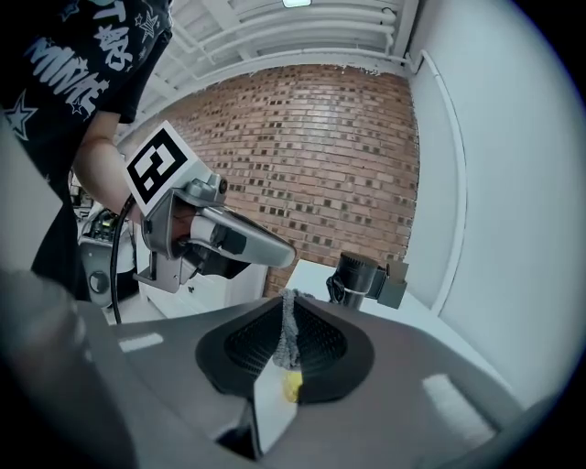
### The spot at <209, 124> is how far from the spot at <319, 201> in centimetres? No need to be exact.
approx. 130 centimetres

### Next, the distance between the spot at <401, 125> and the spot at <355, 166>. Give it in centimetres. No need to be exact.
approx. 48 centimetres

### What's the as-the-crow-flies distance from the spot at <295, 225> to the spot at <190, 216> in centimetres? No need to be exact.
approx. 76 centimetres

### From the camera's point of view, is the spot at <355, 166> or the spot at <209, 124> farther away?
the spot at <209, 124>

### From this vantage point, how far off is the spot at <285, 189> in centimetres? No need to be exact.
approx. 86 centimetres

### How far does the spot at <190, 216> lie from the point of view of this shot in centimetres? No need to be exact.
approx. 11 centimetres

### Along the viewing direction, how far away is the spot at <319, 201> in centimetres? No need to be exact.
approx. 81 centimetres

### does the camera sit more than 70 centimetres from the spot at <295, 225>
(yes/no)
yes

